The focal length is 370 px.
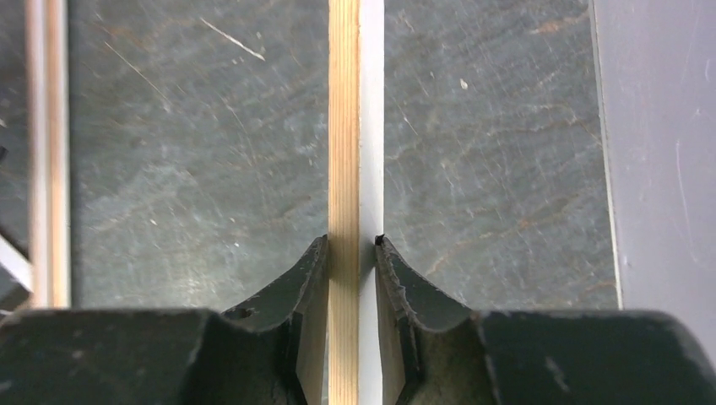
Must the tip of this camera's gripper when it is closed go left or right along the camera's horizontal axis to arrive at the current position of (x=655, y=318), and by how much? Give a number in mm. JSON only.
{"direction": "right", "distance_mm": 29}

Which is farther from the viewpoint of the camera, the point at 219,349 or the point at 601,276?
the point at 601,276

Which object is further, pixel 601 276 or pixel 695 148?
pixel 601 276

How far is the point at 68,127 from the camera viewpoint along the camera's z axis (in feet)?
1.090

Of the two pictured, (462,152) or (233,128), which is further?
(462,152)

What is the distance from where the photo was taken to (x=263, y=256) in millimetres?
353

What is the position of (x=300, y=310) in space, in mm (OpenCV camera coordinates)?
(-12, 22, 76)

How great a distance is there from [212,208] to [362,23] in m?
0.255

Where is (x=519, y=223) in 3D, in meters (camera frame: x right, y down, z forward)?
(0.171, 0.020, 0.381)

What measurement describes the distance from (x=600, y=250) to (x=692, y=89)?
0.171 meters

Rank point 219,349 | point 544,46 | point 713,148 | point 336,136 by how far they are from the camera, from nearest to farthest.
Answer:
1. point 219,349
2. point 336,136
3. point 713,148
4. point 544,46

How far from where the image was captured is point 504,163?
0.378 meters

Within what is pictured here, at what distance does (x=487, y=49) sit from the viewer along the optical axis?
0.374 meters

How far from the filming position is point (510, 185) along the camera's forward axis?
0.379 metres

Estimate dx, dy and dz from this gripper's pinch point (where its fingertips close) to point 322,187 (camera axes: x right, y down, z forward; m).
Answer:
(-0.032, -0.032, 0.209)

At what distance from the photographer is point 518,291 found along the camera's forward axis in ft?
1.253

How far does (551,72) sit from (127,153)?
0.432 metres

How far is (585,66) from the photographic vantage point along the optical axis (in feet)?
1.266

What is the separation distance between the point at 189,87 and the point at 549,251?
0.398 meters

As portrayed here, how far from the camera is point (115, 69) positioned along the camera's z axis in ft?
1.101

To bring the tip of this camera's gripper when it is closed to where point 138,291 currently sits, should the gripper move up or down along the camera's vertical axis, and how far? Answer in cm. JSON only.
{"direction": "down", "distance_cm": 6.6}

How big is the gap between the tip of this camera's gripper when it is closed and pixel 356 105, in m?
0.057

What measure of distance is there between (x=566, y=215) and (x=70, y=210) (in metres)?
0.491

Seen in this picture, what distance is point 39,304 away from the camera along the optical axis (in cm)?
32.8

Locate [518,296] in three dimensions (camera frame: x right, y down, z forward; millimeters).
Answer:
(171, 98, 382)

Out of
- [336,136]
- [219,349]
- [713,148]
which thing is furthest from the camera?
[713,148]

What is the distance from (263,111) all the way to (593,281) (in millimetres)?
389
